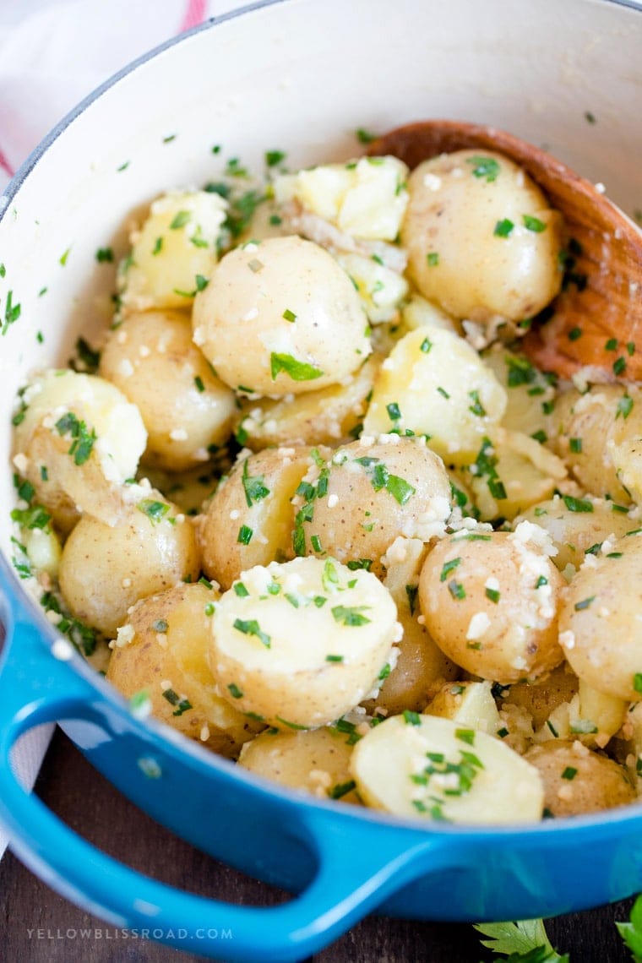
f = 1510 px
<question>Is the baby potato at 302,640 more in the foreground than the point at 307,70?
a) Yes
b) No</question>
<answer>a</answer>
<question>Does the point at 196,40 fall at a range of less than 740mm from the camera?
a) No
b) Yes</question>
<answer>b</answer>
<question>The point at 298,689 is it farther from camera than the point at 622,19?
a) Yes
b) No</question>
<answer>b</answer>
